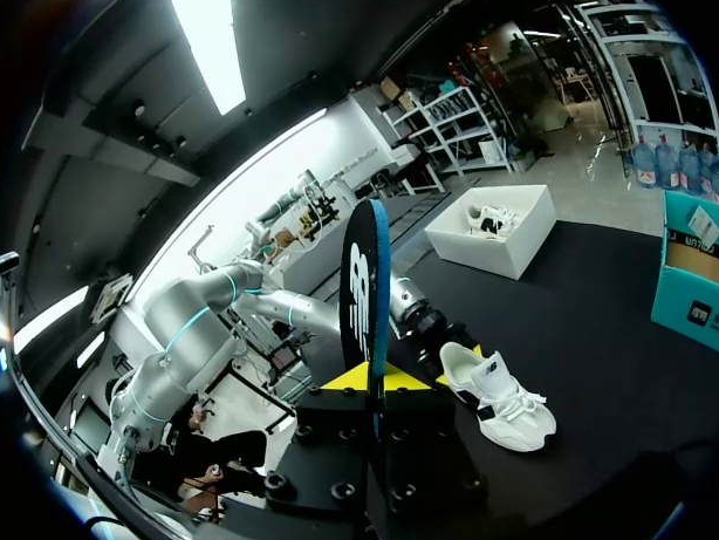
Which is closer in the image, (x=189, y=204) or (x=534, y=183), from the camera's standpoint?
(x=534, y=183)

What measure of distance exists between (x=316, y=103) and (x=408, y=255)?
4.569 metres

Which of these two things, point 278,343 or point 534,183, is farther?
point 534,183

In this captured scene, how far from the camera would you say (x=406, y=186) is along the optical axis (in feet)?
11.840

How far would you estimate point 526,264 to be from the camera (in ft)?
1.932

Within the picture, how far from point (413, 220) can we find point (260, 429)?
100.83 inches

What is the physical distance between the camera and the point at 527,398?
0.288 m

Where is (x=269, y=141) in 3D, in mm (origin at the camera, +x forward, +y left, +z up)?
(4046, 1756, 2461)

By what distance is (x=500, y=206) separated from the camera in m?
0.773

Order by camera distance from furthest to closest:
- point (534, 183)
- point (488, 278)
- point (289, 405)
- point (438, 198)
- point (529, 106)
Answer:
point (529, 106), point (534, 183), point (289, 405), point (438, 198), point (488, 278)

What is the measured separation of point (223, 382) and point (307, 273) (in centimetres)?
330.7

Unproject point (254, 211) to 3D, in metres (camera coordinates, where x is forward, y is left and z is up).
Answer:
(4.287, 1.999, 1.106)

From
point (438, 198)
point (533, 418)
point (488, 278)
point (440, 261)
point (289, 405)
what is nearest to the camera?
point (533, 418)

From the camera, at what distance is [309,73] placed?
358.7 cm

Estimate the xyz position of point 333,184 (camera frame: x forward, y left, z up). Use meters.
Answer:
(4.143, 0.477, 1.503)

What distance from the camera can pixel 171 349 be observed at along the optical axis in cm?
30.8

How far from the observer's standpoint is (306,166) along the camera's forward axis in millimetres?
4374

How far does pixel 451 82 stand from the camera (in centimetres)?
248.0

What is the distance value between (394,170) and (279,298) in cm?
346.8

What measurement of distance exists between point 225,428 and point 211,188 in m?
4.097

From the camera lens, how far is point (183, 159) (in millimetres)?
3200

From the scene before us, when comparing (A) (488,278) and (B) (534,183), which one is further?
(B) (534,183)

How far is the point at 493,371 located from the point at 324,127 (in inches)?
200.28
